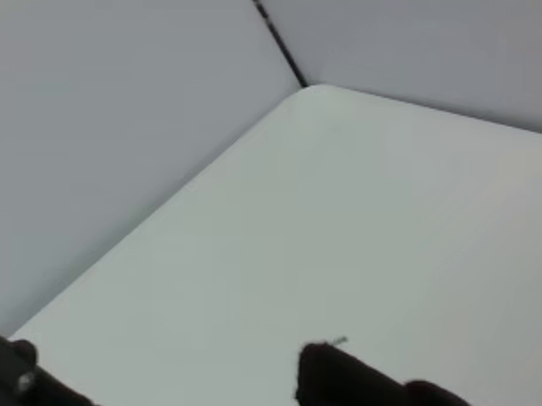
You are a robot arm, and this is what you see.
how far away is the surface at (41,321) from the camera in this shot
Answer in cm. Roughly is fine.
73
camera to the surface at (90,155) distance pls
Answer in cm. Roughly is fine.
76
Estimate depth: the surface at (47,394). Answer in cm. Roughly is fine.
21
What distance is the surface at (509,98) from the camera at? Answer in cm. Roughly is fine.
62
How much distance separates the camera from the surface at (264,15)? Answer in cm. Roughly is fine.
80
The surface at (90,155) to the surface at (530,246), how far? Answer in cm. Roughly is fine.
34
